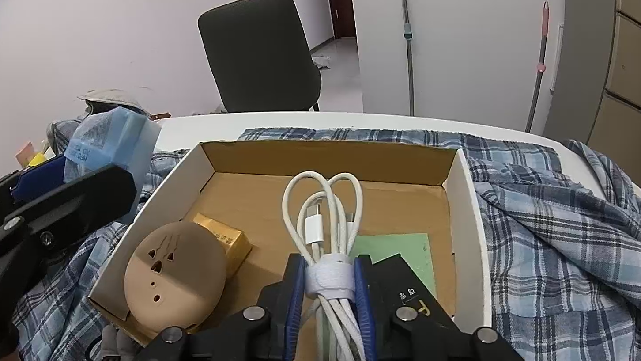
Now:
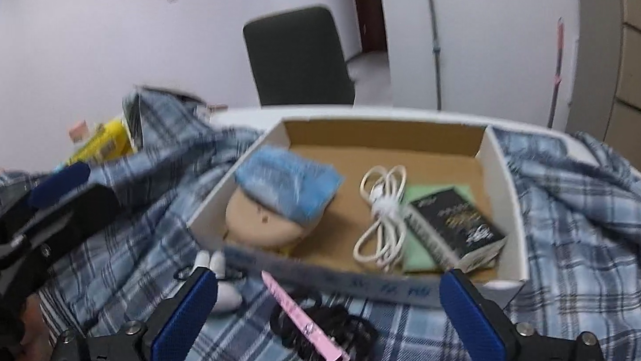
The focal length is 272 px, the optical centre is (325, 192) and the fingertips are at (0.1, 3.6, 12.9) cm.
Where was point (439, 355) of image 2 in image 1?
out of view
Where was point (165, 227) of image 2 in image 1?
[87, 280]
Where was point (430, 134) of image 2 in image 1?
[385, 159]
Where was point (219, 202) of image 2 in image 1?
[123, 260]
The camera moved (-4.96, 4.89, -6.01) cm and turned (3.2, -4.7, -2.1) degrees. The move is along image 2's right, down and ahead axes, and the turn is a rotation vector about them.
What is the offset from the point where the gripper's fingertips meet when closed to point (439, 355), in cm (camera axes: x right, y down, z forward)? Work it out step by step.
Same point in image 1: out of view, so can't triangulate
Estimated depth ~ 13.3 cm
Right of the camera ~ 7.0 cm
Down from the camera ~ 9.9 cm
From the fingertips = (right, down, depth) - fingertips = (7.0, 9.9, 13.3) - (0.1, 3.6, 12.9) = (6.9, 6.3, 0.4) cm
Would closing now pinch that exact spot? no
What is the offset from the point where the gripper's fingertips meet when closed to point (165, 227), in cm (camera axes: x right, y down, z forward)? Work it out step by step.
Same point in image 1: (87, 280)
Lens distortion: too large to triangulate
Estimated depth ~ 25.2 cm
Right of the camera ~ -17.1 cm
Down from the camera ~ 3.8 cm
From the fingertips = (right, down, depth) - fingertips = (-17.1, 3.8, 25.2) - (0.1, 3.6, 12.9) = (-17.2, 0.2, 12.3) cm
Would closing now pinch that exact spot? no
